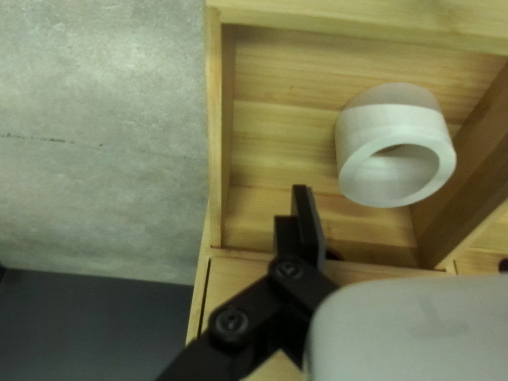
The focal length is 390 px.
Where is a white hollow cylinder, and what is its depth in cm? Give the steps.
Pixel: (391, 180)
Edges: (388, 83), (401, 206)
Size in the image = sqrt((401 - 388)**2 + (206 - 83)**2) = 124 px
Actual size ~ 7.5 cm
Depth = focal length * actual size / size in the image = 390 * 7.5 / 124 = 23.6 cm
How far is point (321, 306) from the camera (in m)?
0.081
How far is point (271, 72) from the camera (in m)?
0.217
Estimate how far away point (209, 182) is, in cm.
19.6
